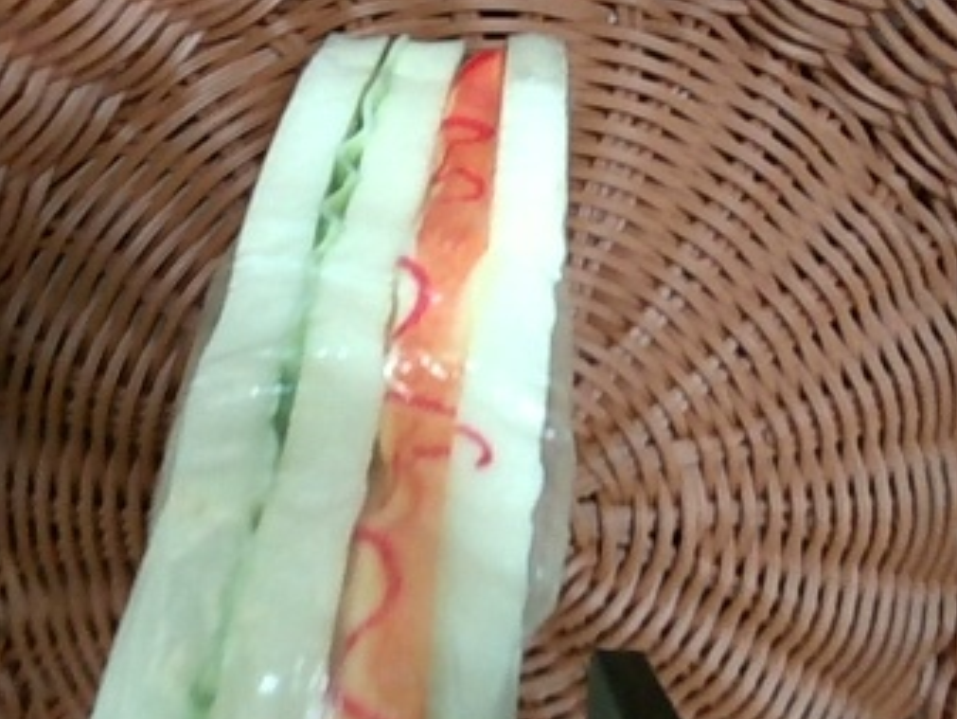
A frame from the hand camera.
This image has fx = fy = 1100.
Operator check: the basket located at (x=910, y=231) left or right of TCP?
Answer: Right
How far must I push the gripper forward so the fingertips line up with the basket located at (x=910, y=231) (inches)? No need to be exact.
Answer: 3 in
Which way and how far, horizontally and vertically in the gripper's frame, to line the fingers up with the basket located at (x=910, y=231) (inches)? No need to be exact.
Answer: Right: 5 in, up: 2 in
